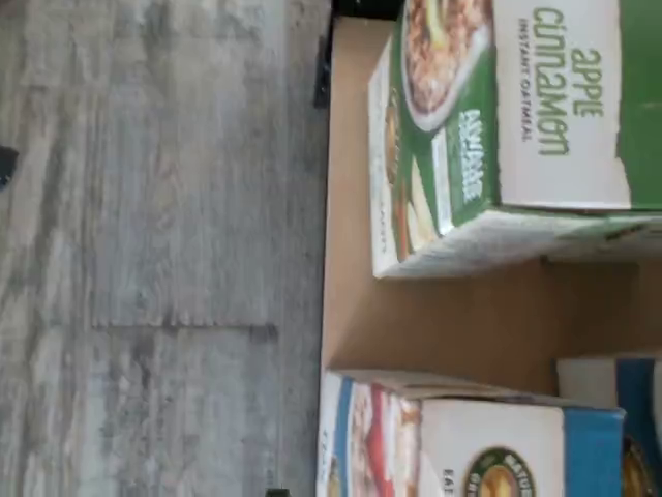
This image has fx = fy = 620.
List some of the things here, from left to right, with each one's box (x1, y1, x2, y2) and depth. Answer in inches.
blue and white box: [317, 371, 624, 497]; 8.2 in
green oatmeal box: [368, 0, 662, 277]; 7.4 in
blue and white box: [558, 356, 662, 497]; 11.7 in

